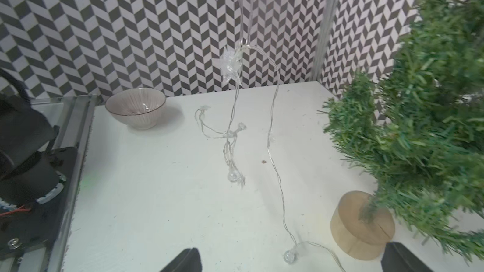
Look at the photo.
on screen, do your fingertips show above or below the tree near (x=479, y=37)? below
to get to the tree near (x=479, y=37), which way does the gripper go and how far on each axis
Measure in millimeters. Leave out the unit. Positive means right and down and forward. [+168, -82, +121]
